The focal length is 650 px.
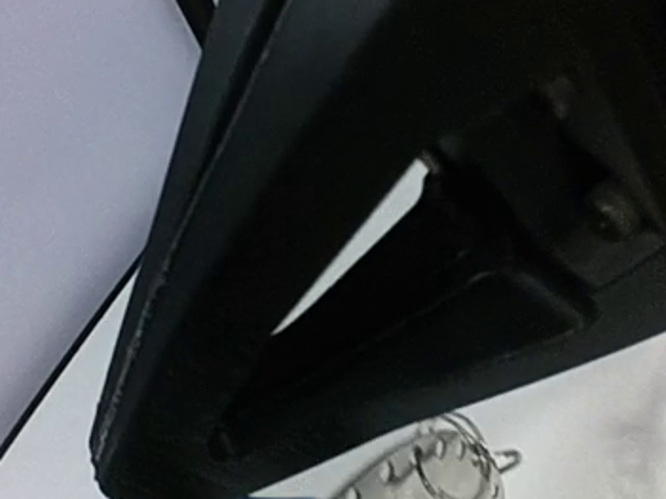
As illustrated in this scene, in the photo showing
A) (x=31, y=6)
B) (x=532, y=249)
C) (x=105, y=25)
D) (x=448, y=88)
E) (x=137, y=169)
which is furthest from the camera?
(x=137, y=169)

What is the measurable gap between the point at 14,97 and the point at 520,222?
0.61 meters

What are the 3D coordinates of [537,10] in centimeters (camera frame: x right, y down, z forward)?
(1.5, -1.8, 4.5)

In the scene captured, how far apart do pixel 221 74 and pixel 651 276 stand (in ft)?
0.18

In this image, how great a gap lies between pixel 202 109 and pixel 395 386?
4.1cm

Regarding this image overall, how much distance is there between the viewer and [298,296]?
0.204 ft

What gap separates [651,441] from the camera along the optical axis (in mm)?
373

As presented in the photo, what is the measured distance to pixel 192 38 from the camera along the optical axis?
0.77 metres

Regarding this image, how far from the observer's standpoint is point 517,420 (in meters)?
0.42

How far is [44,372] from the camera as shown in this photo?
0.63 m

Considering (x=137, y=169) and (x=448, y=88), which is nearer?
(x=448, y=88)

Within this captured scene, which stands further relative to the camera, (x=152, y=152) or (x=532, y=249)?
(x=152, y=152)

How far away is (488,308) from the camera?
0.264ft

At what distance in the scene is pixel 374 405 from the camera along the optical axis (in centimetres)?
8.2

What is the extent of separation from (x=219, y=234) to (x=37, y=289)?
0.63 metres

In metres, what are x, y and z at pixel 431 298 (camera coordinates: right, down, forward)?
(0.013, 0.006, 0.084)

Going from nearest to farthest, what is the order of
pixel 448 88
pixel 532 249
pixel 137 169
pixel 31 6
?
1. pixel 448 88
2. pixel 532 249
3. pixel 31 6
4. pixel 137 169

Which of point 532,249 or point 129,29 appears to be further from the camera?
point 129,29

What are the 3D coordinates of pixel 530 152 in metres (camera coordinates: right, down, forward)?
(0.020, -0.009, 0.062)

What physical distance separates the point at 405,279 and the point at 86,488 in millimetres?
502

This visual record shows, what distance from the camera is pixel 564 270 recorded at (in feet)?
0.24

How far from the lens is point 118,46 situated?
672 millimetres
